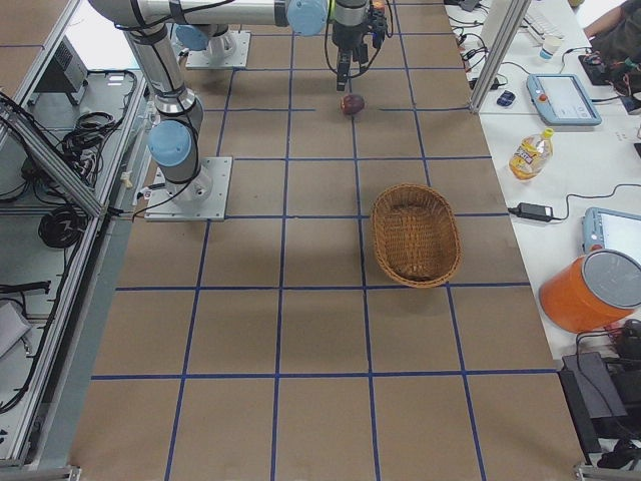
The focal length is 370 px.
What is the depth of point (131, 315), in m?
1.028
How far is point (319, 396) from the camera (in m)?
0.923
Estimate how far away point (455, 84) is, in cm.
149.2
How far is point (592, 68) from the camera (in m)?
1.625
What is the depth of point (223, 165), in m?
1.273
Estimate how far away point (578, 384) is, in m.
0.926
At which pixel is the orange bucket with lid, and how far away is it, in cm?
(594, 291), 92.0 cm
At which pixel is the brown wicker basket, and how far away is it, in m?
(417, 234), 1.122 m
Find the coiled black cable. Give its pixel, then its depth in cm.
(63, 227), 199.7 cm
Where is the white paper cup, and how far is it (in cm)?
(550, 44), 163.3 cm
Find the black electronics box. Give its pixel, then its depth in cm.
(591, 391), 91.8 cm
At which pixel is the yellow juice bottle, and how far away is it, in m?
(529, 158), 1.269 m
